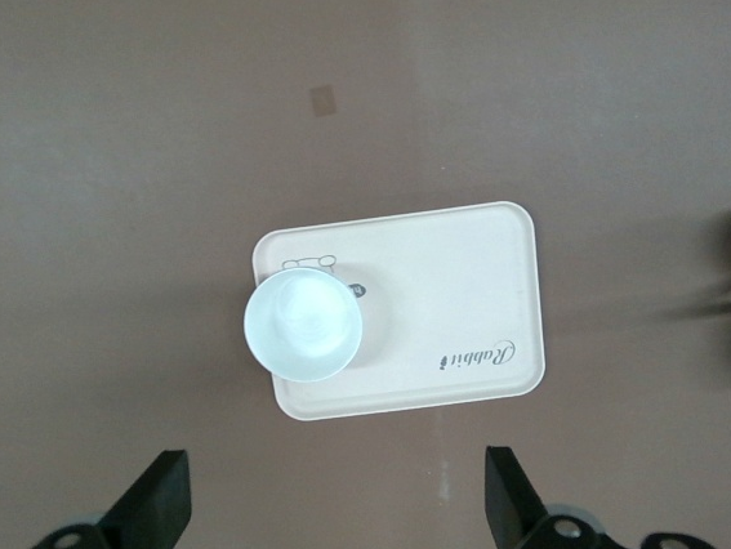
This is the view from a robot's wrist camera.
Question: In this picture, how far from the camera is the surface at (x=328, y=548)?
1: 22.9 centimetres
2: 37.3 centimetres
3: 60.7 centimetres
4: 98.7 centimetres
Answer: 3: 60.7 centimetres

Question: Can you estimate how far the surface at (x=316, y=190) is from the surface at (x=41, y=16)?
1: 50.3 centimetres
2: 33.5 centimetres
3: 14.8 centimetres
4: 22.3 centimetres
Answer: 2: 33.5 centimetres

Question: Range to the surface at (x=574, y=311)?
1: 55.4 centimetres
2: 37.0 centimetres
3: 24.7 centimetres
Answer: 1: 55.4 centimetres

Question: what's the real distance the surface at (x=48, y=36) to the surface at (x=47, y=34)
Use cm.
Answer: 0.3 centimetres.

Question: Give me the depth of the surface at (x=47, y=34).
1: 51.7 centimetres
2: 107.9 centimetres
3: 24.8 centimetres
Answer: 1: 51.7 centimetres

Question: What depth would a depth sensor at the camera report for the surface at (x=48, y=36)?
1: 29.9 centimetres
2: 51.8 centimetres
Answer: 2: 51.8 centimetres

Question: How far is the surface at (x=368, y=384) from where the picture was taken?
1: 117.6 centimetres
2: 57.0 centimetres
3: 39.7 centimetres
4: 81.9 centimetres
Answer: 2: 57.0 centimetres

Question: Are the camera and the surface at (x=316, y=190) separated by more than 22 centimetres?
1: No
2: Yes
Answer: 2: Yes

